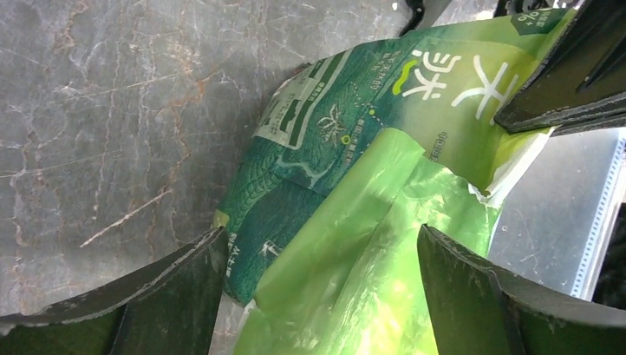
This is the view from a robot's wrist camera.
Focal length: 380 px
the depth at the point at (297,253) in cm? Answer in a sentence.
=> That's 14.2 cm.
distance from camera to the point at (217,128) in cm? Tell me briefly.
=> 29.5 cm, roughly.
Need depth of the point at (89,25) from the camera. Measure in cm. Tell me briefly.
=> Looks like 24.4 cm.
How far off is the point at (617,239) from the point at (330,95) in cm? Tell me briefly.
=> Around 106.2 cm, point to point.
What is the depth value of the point at (36,268) in cm? Answer in a sentence.
=> I'd say 24.4 cm.
Tell me: the point at (361,31) or the point at (330,95), which is nearer the camera? Answer in a sentence.
=> Pretty sure it's the point at (330,95).
